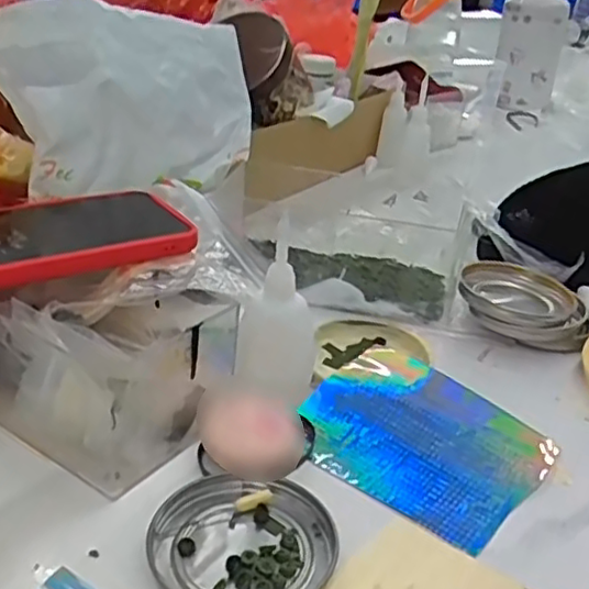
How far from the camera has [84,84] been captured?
44.6cm

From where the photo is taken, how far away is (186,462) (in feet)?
1.174

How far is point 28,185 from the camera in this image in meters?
0.451

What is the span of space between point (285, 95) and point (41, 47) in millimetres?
292

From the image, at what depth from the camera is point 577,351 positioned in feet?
1.578

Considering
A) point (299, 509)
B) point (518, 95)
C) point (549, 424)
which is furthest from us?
point (518, 95)

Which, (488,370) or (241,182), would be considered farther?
(241,182)

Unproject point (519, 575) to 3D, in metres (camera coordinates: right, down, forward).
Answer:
(0.098, 0.122, 0.313)

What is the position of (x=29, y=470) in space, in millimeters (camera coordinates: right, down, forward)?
(-127, 84, 347)

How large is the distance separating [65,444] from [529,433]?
24.3cm

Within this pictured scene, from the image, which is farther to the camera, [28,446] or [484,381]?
[484,381]

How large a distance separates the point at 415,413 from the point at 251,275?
12.5 centimetres

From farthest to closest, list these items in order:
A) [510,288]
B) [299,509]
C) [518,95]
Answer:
[518,95], [510,288], [299,509]

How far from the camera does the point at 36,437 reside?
1.190ft

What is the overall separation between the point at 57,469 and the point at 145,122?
237 millimetres

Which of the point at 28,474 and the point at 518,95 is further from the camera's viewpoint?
the point at 518,95

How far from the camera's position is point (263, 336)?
0.388 m

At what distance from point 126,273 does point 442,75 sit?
0.850m

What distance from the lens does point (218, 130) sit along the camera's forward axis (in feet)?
1.760

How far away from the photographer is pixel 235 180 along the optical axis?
561 mm

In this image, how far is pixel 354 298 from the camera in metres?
0.504

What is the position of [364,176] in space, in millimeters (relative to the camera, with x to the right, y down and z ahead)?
(77, -131, 794)
